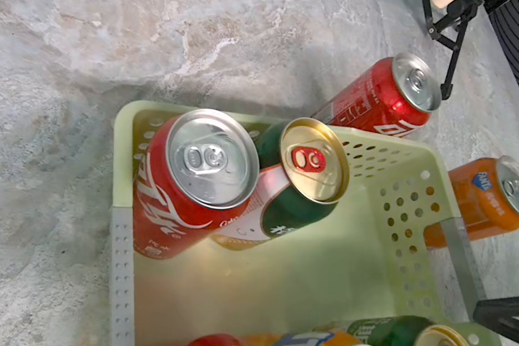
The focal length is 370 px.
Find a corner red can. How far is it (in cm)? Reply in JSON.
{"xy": [196, 176], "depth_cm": 19.3}
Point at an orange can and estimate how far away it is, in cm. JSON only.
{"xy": [494, 186], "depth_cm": 31.4}
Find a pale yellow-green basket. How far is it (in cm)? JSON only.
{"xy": [349, 267], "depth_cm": 35.6}
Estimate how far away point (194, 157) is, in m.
0.195
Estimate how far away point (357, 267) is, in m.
0.360
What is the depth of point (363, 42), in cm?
50.4
